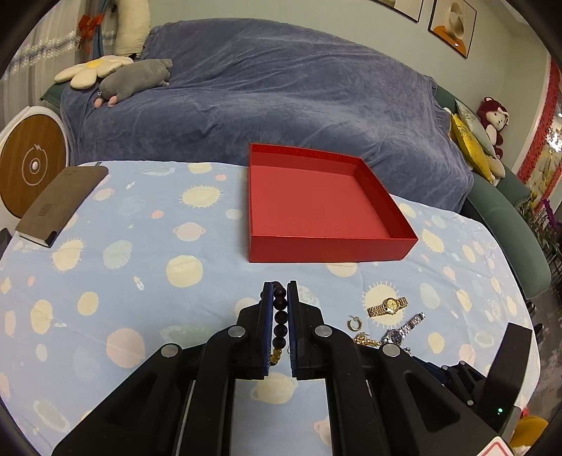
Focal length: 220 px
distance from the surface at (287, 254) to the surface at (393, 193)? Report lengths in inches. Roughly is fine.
32 inches.
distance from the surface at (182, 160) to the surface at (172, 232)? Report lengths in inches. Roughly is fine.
25 inches.
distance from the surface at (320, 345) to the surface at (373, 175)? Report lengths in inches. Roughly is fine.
15 inches.
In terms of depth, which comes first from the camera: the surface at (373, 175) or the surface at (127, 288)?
The surface at (127, 288).
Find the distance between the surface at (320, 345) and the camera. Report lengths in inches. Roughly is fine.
3 inches.
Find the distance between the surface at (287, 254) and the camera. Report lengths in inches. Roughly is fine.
10 inches.
